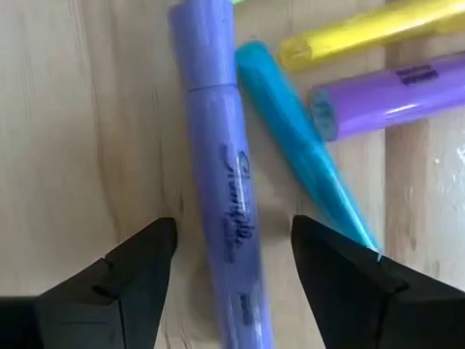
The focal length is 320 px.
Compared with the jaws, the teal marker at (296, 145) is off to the right.
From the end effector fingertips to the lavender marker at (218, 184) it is 2.8 cm.
